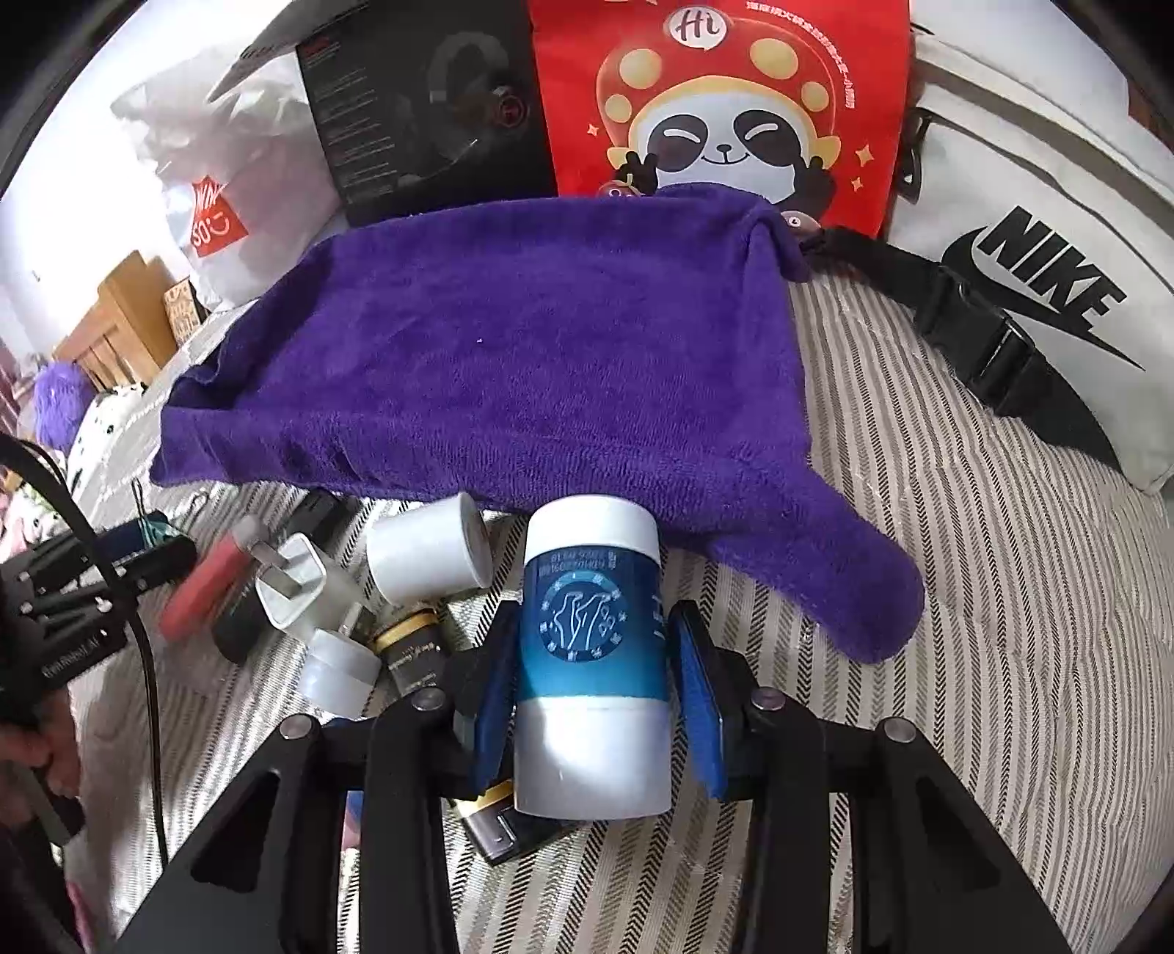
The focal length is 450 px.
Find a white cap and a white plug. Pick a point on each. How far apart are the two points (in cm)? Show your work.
White cap: pixel (430, 547), depth ≈ 11.7 cm
White plug: pixel (294, 588), depth ≈ 11.0 cm
Difference across the image ≈ 4.6 cm
Depth difference = 11.7 - 11.0 = 0.7 cm
Distance = √(difference across the image² + depth difference²) = √(4.6² + 0.7²) = 4.7 cm
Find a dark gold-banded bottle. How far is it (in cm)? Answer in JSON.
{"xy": [415, 646], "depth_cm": 11.7}
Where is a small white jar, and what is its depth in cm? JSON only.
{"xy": [342, 665], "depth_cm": 10.6}
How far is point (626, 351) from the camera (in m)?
0.188
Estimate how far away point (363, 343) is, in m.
0.221
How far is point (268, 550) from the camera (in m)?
0.111
